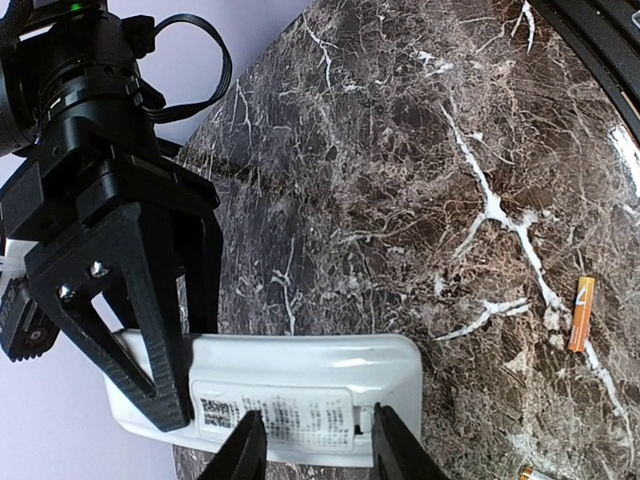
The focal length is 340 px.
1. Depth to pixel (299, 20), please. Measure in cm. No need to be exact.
Close to 45 centimeters.
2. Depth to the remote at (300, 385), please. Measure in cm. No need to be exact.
Close to 10 centimeters.
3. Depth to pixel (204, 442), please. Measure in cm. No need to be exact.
Close to 11 centimeters.
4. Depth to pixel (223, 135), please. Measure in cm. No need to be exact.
Close to 54 centimeters.
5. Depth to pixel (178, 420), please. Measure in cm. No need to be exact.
Close to 10 centimeters.
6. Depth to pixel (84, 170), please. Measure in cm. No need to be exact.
Close to 9 centimeters.
